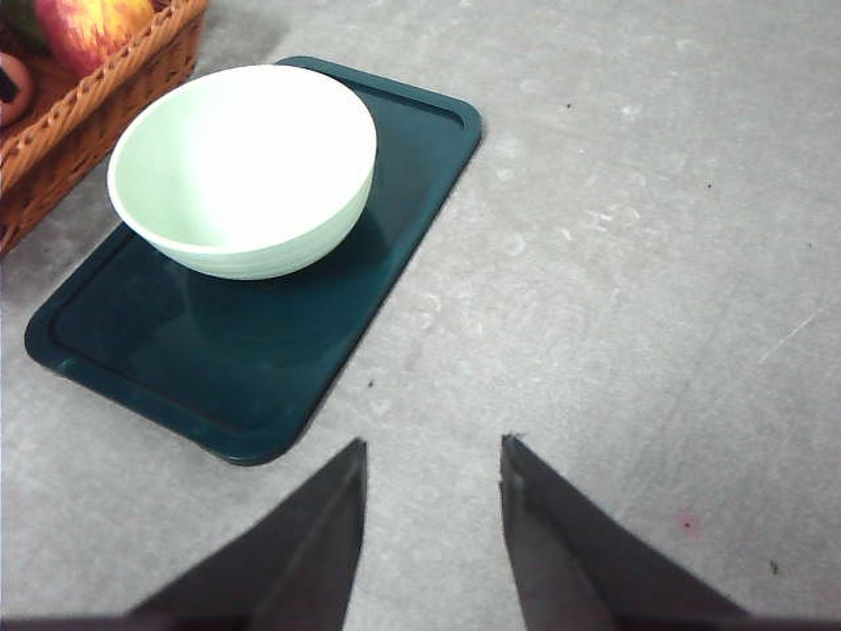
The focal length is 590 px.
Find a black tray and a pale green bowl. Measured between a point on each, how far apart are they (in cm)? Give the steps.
Black tray: pixel (170, 356), depth: about 30.6 cm
Pale green bowl: pixel (243, 164), depth: about 35.2 cm
Offset across the image: about 11.2 cm
Depth offset = 35.2 - 30.6 = 4.6 cm
Total distance = sqrt(offset across the image^2 + depth offset^2) = sqrt(11.2^2 + 4.6^2) = 12.1 cm
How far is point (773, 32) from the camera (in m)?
0.443
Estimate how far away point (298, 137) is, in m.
0.348
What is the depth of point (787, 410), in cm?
28.7
